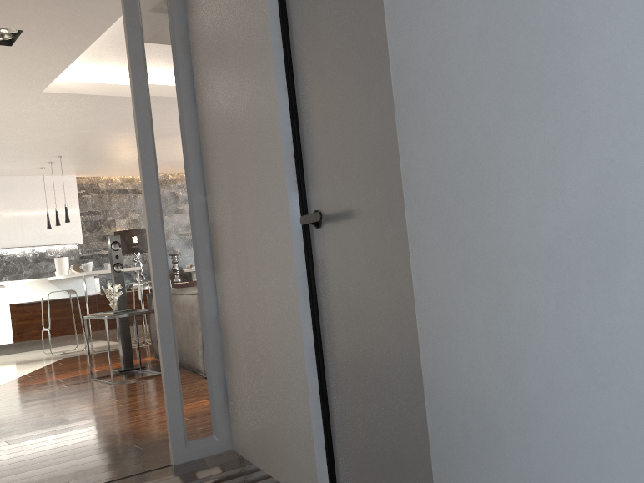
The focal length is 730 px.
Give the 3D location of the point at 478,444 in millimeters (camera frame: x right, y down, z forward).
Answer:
(261, 341, 1203)

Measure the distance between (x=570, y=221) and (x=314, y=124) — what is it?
149cm

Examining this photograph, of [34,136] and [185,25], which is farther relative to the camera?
[34,136]

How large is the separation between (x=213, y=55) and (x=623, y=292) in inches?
101

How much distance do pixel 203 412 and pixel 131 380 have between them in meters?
3.12

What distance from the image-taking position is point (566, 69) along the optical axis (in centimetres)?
94

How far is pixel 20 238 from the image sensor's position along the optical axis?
1114 cm

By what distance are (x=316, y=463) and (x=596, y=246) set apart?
1746mm

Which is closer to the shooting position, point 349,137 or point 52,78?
point 349,137

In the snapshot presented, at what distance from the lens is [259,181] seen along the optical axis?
2.74m

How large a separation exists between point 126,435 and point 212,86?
6.64ft

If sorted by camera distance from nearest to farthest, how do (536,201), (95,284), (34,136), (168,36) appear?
(536,201)
(168,36)
(34,136)
(95,284)

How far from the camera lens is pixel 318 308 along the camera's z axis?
96.8 inches

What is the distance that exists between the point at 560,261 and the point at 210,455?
8.96 ft

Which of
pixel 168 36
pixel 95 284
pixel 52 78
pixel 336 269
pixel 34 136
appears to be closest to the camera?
pixel 336 269

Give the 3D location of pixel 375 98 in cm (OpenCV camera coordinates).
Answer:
(14, -38, 195)

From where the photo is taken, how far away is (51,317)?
10918 millimetres

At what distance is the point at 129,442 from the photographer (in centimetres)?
391

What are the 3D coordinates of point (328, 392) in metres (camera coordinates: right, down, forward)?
(0.02, 0.50, 2.44)

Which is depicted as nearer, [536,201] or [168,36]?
[536,201]

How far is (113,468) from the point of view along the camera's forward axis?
3408 mm

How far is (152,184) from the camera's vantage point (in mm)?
3368

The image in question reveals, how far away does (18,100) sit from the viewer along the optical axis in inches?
269
